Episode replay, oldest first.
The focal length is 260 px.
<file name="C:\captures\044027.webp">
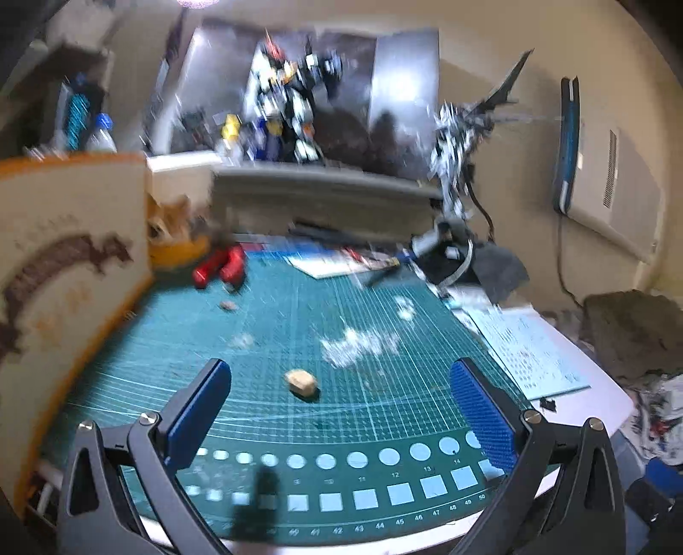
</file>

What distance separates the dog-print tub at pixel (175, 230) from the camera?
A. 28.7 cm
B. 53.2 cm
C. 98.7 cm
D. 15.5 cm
A. 28.7 cm

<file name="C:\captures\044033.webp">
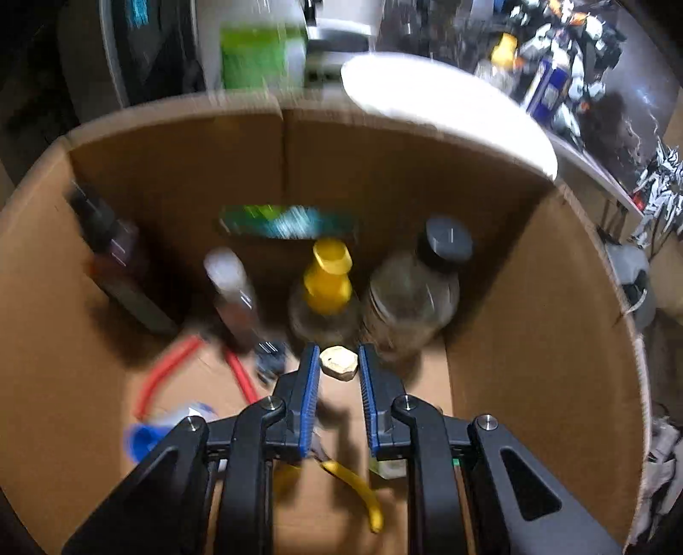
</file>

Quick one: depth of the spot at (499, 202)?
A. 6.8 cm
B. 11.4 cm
B. 11.4 cm

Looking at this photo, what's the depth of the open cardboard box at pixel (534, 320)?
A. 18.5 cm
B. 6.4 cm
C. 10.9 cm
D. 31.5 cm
C. 10.9 cm

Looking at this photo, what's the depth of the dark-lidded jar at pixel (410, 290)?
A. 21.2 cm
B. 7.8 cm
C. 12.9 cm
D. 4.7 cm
C. 12.9 cm

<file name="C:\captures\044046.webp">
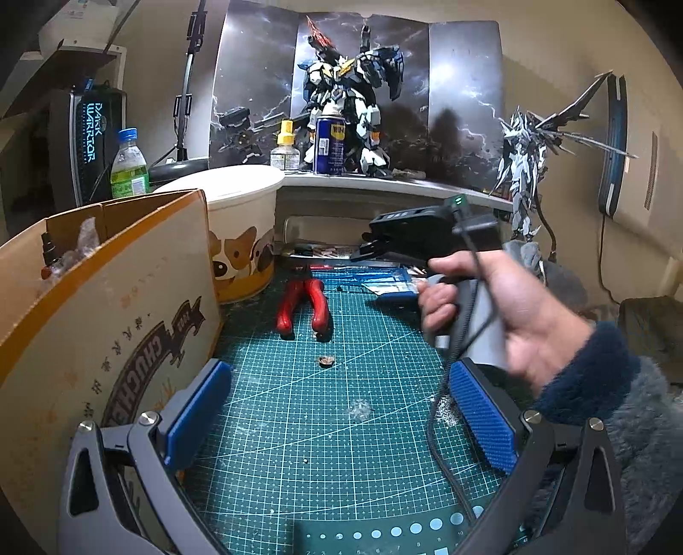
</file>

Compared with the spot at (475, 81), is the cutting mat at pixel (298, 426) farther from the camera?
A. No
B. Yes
A. No

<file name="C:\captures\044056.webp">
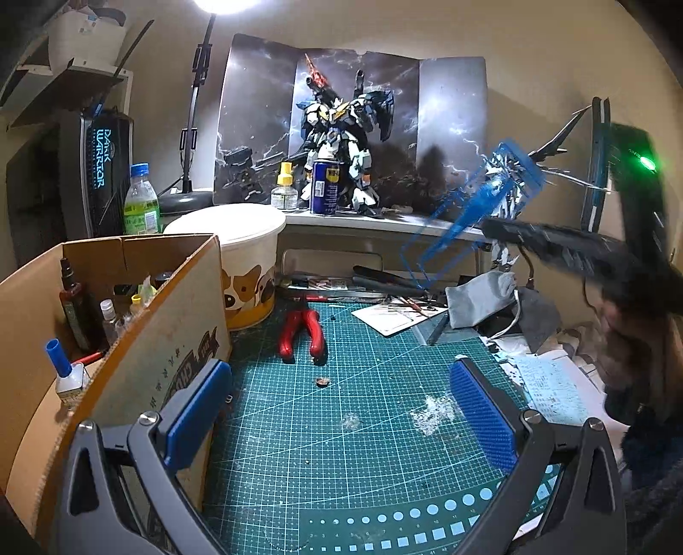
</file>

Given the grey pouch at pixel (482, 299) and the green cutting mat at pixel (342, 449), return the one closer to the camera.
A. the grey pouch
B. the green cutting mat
B. the green cutting mat

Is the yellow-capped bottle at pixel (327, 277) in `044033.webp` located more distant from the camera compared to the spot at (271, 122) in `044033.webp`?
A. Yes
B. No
A. Yes

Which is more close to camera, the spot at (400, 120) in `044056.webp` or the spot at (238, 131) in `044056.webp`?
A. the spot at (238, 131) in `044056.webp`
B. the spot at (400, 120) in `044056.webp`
A. the spot at (238, 131) in `044056.webp`

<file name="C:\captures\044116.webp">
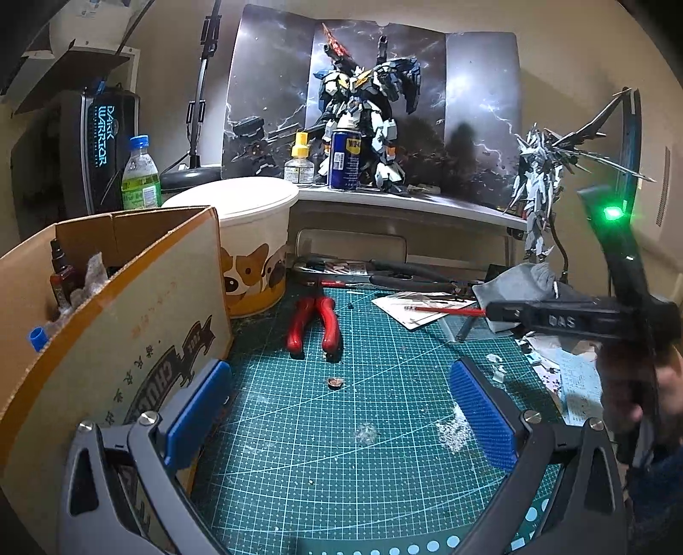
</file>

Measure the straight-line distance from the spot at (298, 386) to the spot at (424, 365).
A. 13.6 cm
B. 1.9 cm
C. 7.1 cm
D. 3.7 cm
A. 13.6 cm

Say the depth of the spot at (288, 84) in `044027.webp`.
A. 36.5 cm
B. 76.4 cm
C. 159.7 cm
A. 36.5 cm

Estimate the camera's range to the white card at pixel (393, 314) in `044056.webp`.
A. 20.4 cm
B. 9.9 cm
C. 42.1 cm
C. 42.1 cm

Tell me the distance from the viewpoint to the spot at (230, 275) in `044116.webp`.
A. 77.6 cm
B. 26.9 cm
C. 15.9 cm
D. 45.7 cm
B. 26.9 cm

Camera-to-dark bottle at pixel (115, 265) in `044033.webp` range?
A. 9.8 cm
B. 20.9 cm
A. 9.8 cm

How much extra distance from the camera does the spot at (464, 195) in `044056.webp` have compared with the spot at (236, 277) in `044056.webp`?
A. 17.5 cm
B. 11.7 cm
A. 17.5 cm

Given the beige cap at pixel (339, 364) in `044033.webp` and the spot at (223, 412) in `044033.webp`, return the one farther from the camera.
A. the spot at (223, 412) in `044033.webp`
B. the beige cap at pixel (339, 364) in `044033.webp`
A. the spot at (223, 412) in `044033.webp`

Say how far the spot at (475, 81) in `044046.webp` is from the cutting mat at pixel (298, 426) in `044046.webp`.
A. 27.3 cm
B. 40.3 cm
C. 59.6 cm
C. 59.6 cm

